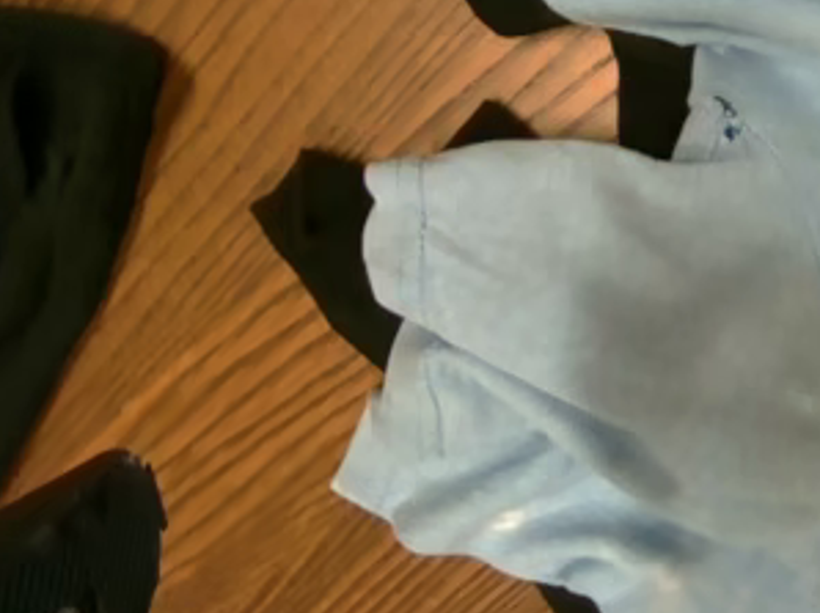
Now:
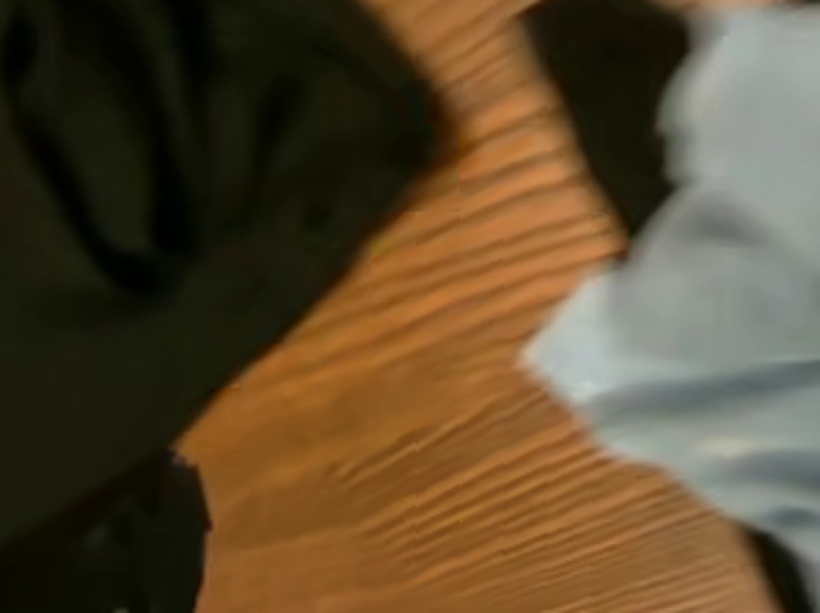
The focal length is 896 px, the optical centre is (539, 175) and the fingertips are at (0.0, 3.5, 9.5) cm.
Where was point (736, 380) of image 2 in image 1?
[492, 461]
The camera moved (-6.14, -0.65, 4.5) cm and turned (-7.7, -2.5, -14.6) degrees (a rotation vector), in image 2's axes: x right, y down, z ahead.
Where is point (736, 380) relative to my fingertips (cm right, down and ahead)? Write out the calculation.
In image 1: (492, 461)
Lens distortion: small
Without the rotation = (492, 461) rotated by (7.7, 2.5, 14.6) degrees = (478, 318)
Disparity in x = 478 − 736 = -258 px
Pixels from centre = 478 − 539 = -61 px
Depth = (focal length × move right − pixels from centre × move ahead) / disparity = (896 × (-6.14) − (-61) × 4.5) / (-258) = (-5501.44 − (-274.5)) / (-258) = -5226.94 / (-258) = 20.3 cm
Right of the camera = (x − centre x) × depth / focal length = (736 − 539) × 20.3 / 896 = 4.5 cm
Down from the camera = (y − centre y) × depth / focal length = (380 − 175) × 20.3 / 896 = 4.6 cm
Offset = (right, down, depth) − fingertips = (4.5, 4.6, 20.3) − (0.0, 3.5, 9.5) = (4.5, 1.1, 10.8) cm
Would the fingertips close on that exact spot? no
